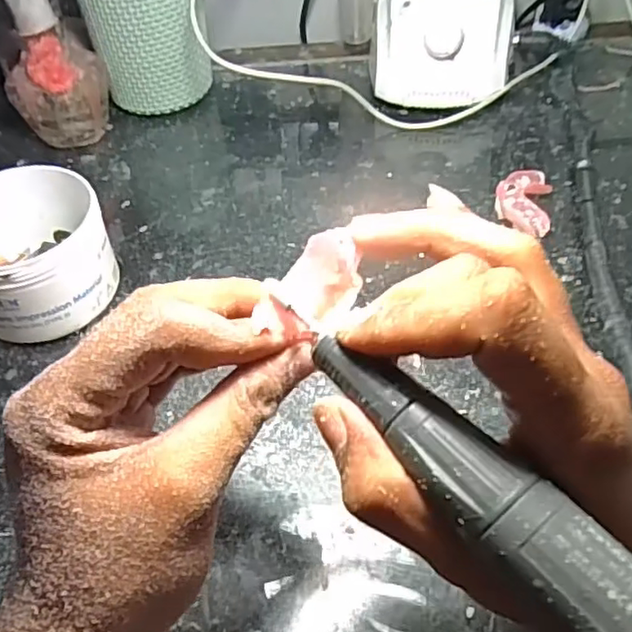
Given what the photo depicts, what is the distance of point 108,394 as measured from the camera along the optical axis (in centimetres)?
18.2

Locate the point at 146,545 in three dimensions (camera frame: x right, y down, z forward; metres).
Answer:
(-0.050, 0.067, 0.181)

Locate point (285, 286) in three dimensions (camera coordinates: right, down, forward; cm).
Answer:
(-1.0, -1.0, 21.3)

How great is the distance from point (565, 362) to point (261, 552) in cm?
17.6

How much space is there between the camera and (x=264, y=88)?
0.55 meters

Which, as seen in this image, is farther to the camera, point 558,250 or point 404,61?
point 404,61

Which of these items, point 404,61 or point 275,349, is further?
point 404,61

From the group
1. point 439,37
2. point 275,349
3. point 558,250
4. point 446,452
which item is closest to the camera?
point 446,452

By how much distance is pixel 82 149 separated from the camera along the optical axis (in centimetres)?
50.9

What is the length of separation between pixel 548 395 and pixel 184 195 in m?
0.35

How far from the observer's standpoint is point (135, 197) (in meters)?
0.46

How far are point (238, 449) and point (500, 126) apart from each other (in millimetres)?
398

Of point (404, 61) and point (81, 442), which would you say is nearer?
point (81, 442)

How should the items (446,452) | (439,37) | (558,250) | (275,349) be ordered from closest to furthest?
(446,452), (275,349), (558,250), (439,37)

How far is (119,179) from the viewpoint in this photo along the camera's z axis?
47.8cm

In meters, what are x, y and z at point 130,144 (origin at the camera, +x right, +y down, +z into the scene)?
(-0.146, -0.133, 0.510)

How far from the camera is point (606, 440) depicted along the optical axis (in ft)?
0.54

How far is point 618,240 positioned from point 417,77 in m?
0.19

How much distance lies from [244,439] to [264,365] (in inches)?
0.99

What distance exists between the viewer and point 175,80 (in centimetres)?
51.9

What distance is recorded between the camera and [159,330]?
0.594ft

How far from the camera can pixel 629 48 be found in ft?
1.89

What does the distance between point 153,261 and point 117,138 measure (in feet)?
0.51
